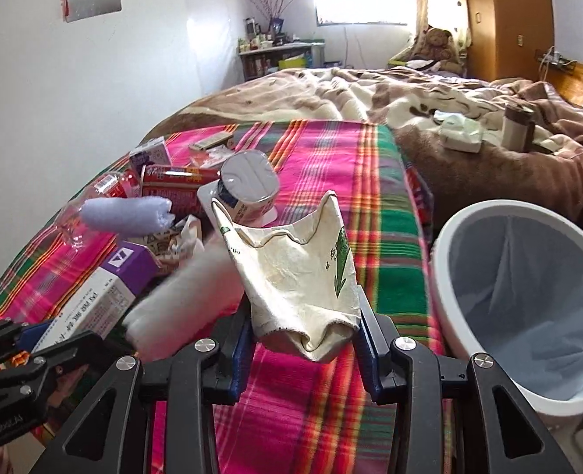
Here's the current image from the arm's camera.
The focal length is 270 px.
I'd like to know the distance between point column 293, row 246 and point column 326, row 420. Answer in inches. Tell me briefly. approx 3.8 inches
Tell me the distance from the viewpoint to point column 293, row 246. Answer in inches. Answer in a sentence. It's roughly 5.1 inches from the lens.
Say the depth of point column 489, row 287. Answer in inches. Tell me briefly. Somewhere near 11.2 inches.
